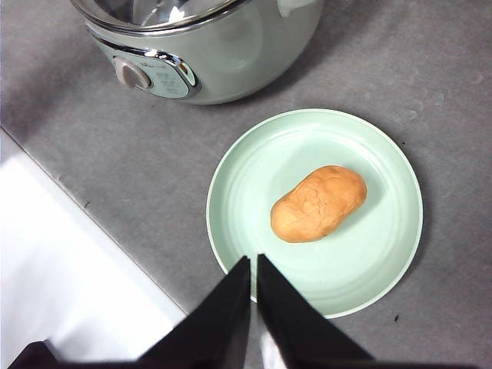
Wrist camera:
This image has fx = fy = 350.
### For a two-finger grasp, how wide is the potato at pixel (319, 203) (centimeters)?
Probably around 5 centimeters.

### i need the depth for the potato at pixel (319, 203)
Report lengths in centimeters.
Roughly 30 centimeters from the viewpoint.

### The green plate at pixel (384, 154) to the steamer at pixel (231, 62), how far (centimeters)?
It comes to 17 centimeters.

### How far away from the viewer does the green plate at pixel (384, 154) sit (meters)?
Estimated at 0.33 meters.

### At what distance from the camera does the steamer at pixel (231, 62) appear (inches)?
It's 13 inches away.

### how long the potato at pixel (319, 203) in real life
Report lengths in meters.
Roughly 0.09 meters at its longest.

